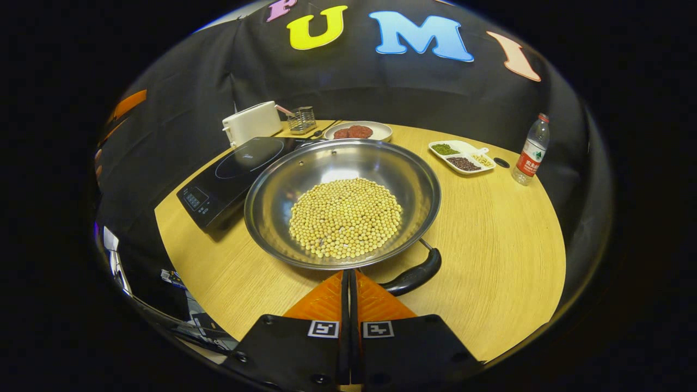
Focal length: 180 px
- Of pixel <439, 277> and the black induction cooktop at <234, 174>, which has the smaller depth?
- pixel <439, 277>
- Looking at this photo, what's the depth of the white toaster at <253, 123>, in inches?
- 20.1 in
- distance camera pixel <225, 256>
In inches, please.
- 8.8 in
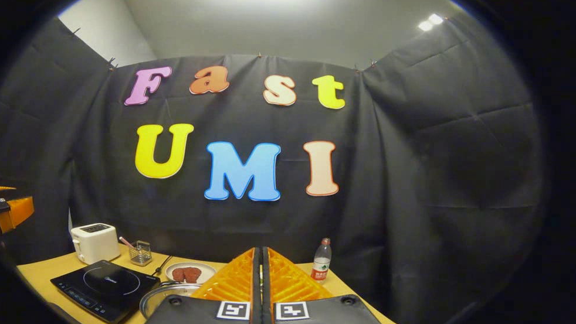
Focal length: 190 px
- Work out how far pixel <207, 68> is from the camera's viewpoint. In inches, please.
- 38.0 in
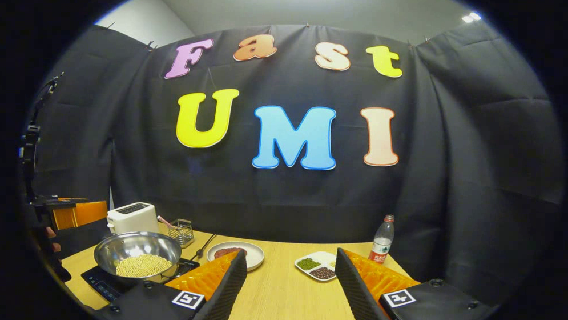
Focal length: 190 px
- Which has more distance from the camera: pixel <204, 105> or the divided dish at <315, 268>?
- pixel <204, 105>
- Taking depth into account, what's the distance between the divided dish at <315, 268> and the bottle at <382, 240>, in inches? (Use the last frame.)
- 9.2 in
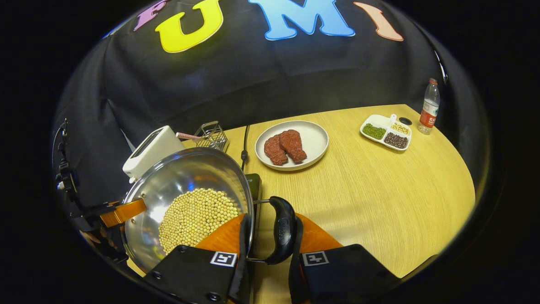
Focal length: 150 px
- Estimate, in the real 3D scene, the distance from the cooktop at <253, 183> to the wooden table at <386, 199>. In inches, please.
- 11.3 in
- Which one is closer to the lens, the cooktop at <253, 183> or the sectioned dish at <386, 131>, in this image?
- the cooktop
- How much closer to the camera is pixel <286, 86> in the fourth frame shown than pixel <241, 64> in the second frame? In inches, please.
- 20.4 in
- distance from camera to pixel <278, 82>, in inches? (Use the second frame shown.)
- 40.9 in
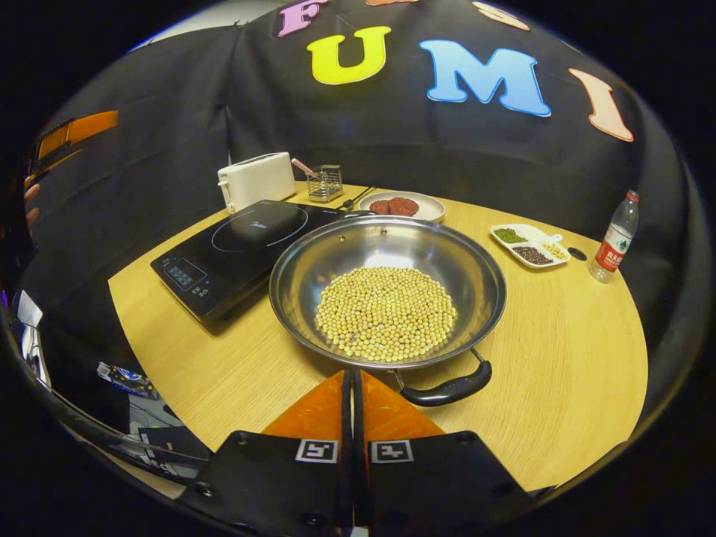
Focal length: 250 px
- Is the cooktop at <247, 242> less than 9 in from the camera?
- nope
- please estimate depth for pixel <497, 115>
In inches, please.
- 17.5 in
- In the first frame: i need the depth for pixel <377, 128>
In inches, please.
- 21.8 in
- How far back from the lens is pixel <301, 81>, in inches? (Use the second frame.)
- 42.1 in
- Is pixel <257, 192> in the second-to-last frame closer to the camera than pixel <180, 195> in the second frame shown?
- yep
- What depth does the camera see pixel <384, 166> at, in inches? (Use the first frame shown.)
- 11.8 in
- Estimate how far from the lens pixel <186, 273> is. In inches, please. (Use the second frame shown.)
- 20.3 in
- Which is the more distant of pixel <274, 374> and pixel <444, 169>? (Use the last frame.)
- pixel <444, 169>
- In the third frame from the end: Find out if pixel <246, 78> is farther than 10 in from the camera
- yep
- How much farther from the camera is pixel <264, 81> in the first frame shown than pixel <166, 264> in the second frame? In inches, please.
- 3.6 in
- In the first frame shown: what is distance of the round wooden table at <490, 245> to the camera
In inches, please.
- 7.9 in
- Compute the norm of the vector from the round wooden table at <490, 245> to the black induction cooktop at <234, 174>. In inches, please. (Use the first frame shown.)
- 20.1 in
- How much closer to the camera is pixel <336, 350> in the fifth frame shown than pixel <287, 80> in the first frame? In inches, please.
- 15.3 in
